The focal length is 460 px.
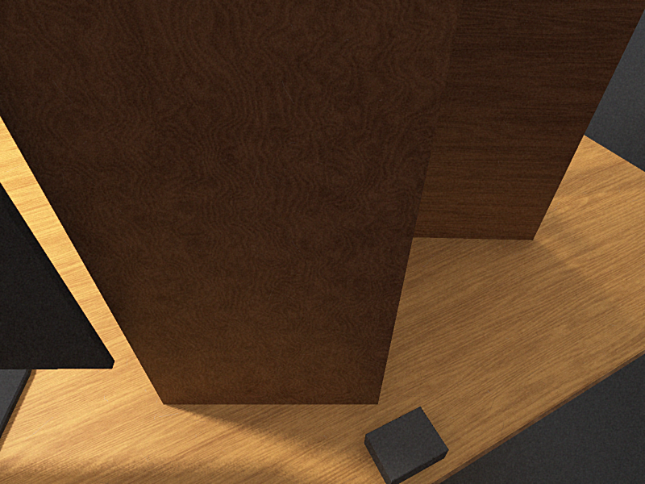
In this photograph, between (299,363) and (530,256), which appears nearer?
(299,363)

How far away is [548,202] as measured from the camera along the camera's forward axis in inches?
25.41

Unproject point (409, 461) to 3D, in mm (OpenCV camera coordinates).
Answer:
(86, 218, 455)

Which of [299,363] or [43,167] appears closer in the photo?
[43,167]

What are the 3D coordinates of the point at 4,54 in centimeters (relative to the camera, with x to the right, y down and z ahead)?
(-16.0, -9.4, 23.0)

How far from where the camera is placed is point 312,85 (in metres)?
0.242

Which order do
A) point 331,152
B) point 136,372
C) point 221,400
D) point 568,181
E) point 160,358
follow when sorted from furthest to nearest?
point 568,181 → point 136,372 → point 221,400 → point 160,358 → point 331,152

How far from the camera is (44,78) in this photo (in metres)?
0.239

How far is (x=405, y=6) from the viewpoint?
21.4 centimetres

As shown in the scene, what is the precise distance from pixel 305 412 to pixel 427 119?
1.233ft

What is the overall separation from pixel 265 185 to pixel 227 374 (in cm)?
25.7

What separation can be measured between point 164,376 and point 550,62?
53.5 centimetres

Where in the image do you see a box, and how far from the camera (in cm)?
[405,446], 46.5 cm

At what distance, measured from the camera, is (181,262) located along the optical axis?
0.344 m

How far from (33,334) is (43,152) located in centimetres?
17.1

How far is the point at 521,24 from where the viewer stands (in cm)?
47.4

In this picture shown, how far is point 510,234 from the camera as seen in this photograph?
693 mm

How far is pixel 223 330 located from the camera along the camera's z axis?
0.411 m
